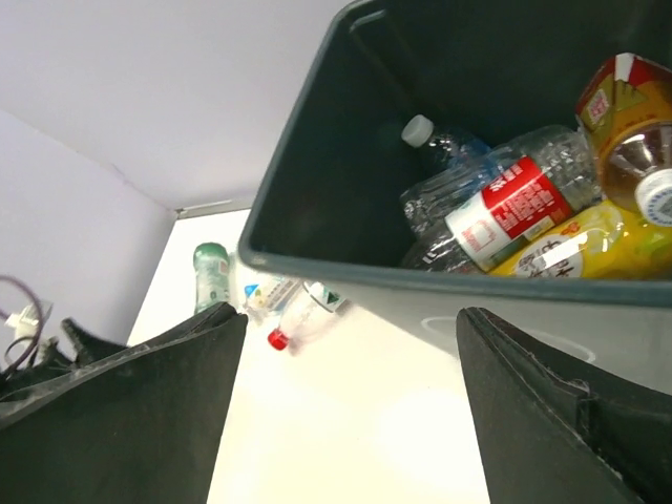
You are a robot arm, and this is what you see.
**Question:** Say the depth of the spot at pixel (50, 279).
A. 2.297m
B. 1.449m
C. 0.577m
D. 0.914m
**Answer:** D

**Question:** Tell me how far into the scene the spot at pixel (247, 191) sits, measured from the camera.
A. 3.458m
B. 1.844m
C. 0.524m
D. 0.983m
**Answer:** D

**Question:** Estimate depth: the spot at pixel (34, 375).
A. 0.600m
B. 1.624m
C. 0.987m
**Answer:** A

